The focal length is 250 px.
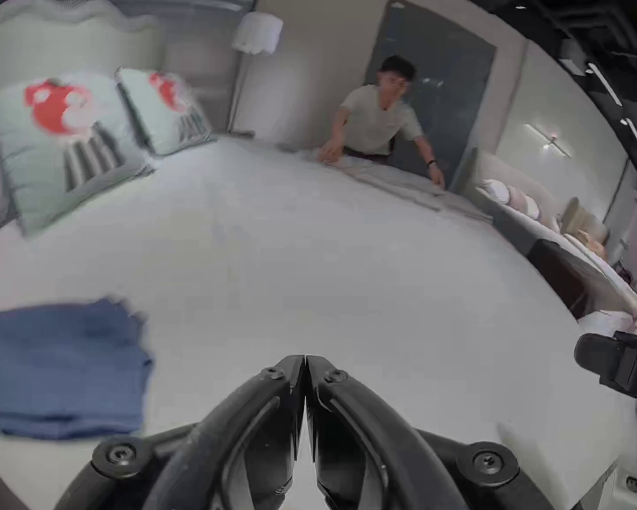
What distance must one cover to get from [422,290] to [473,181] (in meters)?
2.873

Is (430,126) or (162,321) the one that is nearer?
(162,321)

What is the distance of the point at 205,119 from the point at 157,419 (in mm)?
1135

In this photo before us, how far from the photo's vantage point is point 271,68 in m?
2.167

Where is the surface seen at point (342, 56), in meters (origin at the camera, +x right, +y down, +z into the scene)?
(0.270, -2.096, 2.098)

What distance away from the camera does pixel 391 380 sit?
26.6cm

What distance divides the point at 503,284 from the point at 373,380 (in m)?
0.533

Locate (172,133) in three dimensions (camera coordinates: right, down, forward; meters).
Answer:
(-0.528, -0.445, 0.740)

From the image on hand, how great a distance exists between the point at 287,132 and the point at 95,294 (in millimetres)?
2715

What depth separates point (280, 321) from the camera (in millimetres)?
302

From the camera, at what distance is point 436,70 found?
2.126 meters

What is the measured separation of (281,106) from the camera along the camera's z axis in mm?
2395

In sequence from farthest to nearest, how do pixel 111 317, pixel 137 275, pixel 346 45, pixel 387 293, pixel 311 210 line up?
pixel 346 45, pixel 311 210, pixel 387 293, pixel 137 275, pixel 111 317

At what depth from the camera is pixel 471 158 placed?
2.574 meters

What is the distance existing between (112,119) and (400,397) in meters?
0.832

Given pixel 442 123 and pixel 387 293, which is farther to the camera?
pixel 442 123

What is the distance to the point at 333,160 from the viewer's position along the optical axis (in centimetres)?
106.9

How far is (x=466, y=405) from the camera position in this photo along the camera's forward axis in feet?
0.811

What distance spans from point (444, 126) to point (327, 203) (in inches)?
107.25

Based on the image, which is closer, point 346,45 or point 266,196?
point 266,196

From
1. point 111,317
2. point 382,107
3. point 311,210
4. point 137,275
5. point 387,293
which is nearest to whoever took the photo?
point 111,317

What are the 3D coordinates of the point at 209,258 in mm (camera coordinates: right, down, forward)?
(-169, 6, 363)

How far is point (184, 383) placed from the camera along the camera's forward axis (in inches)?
7.93
